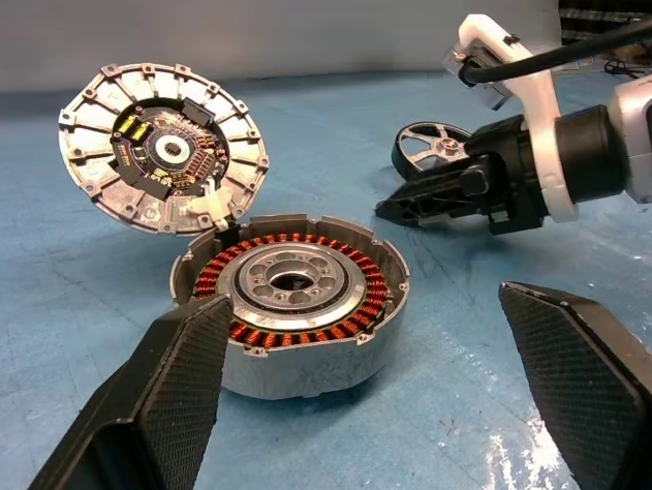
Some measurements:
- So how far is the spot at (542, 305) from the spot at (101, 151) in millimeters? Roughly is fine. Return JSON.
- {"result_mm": 172}
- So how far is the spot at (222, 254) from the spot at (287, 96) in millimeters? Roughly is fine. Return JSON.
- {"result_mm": 358}
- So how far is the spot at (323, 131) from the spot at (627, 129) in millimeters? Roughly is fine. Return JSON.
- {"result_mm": 263}
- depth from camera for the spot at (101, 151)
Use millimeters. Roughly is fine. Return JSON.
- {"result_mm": 171}
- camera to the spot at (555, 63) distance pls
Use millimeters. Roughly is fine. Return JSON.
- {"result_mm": 177}
